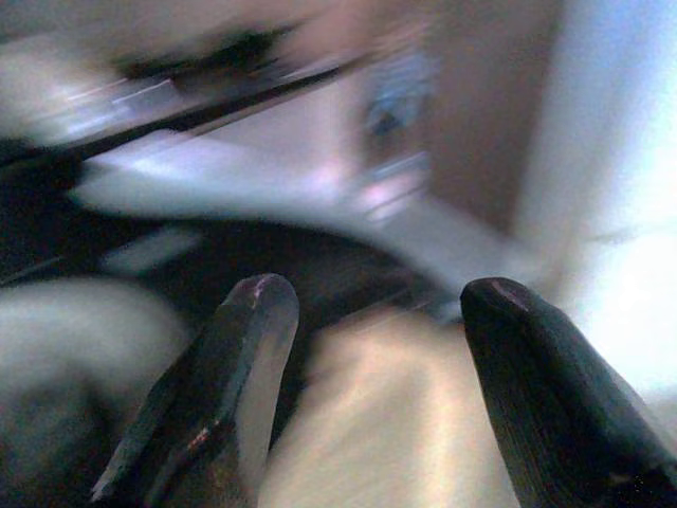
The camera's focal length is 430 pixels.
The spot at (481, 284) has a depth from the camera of 9.6 cm.
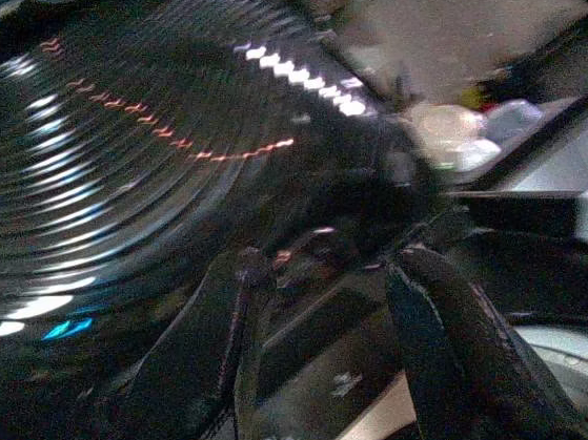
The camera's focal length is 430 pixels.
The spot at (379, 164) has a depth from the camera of 35.3 cm.
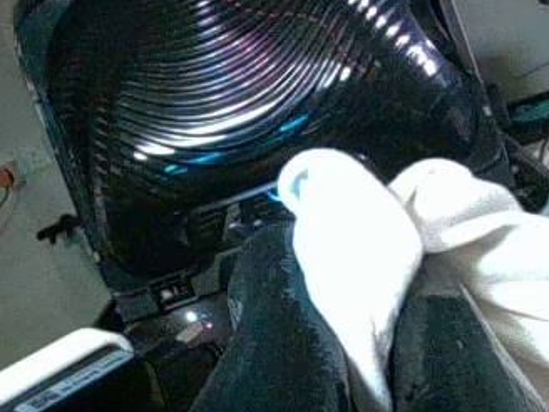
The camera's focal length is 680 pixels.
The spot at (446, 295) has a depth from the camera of 7.5 cm.
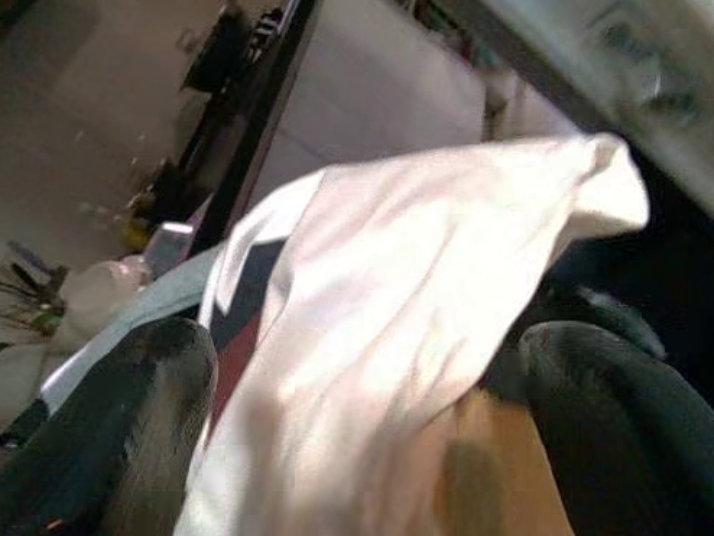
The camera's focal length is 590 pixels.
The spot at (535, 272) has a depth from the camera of 14.3 cm.
